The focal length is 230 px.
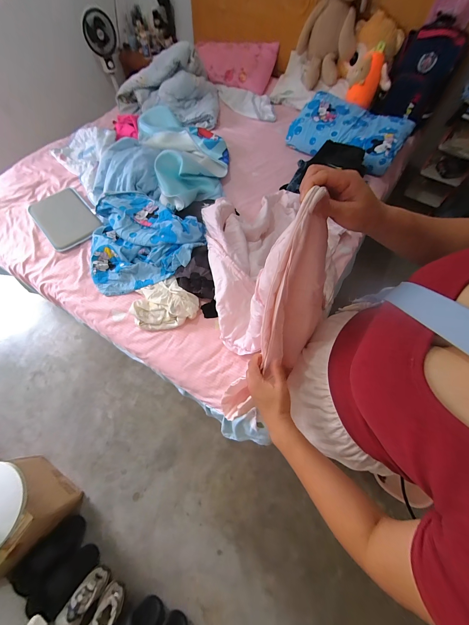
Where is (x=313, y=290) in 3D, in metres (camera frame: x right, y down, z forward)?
(0.130, -0.035, 0.382)

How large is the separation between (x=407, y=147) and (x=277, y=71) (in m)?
1.08

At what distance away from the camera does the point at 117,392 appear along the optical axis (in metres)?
1.28

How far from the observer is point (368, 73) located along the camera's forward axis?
1.33 meters

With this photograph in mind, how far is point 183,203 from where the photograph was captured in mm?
1018

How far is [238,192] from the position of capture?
3.894ft

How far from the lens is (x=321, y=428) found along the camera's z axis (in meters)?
0.42

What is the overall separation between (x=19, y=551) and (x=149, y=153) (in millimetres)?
1732

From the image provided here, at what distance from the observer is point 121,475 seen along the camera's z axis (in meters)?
1.14

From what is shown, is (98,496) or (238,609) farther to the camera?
(98,496)

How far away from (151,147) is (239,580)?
2.07 metres

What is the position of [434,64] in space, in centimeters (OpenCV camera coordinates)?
(105.5, -130.8, 122.1)

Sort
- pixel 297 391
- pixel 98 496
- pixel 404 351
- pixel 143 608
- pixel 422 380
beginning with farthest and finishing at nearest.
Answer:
1. pixel 98 496
2. pixel 143 608
3. pixel 297 391
4. pixel 404 351
5. pixel 422 380

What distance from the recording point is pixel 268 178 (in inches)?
49.89

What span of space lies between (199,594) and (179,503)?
12.79 inches

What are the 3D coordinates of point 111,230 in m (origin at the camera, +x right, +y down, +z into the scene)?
(-0.548, -0.367, 1.031)

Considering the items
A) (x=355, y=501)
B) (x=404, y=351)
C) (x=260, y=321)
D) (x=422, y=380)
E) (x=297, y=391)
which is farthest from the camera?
(x=260, y=321)

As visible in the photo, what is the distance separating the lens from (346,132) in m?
1.24

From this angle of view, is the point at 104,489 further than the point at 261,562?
Yes

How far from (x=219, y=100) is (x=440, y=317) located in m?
2.02

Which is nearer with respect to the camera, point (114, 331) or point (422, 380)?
point (422, 380)

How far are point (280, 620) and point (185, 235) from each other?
64.03 inches

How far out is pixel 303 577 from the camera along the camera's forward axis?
0.97 metres
